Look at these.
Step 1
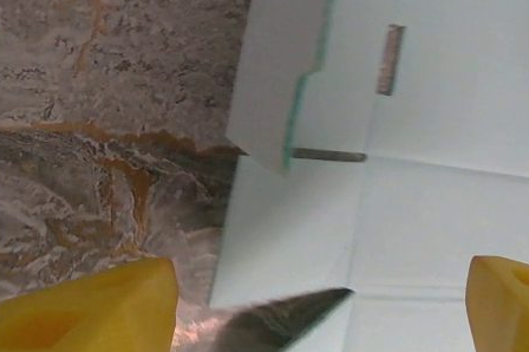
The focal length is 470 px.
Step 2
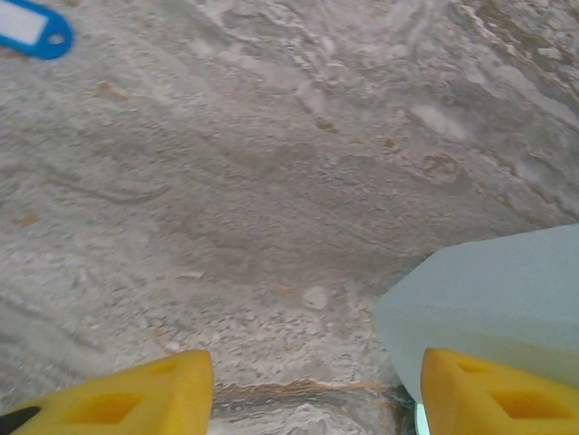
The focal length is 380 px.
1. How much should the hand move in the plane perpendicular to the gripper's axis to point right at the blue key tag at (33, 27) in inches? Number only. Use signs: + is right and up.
-4.7, 3.2
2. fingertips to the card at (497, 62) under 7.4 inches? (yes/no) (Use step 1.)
Yes.
